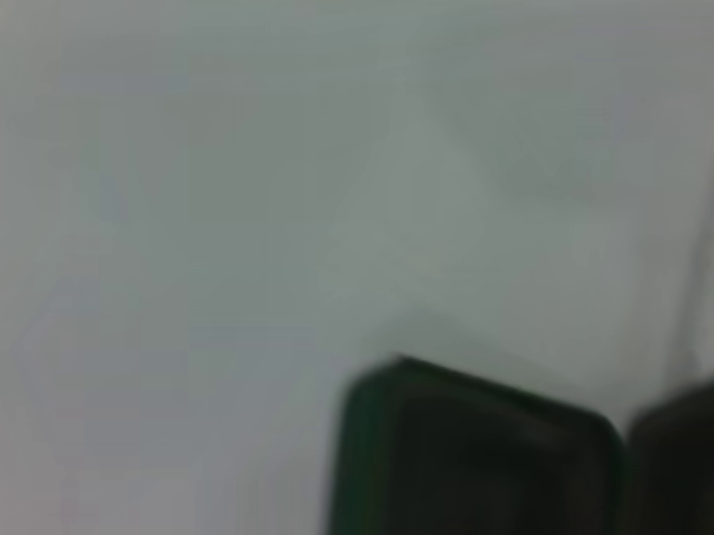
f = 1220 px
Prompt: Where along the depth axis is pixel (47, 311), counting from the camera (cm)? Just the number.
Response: 34.8

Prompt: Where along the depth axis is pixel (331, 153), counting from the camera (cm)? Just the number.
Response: 33.6

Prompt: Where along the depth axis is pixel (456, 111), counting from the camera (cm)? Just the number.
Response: 32.8

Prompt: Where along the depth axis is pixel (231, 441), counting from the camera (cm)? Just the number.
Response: 31.2

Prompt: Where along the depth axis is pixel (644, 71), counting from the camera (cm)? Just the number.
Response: 31.3

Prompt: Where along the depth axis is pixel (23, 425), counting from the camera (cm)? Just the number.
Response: 33.6

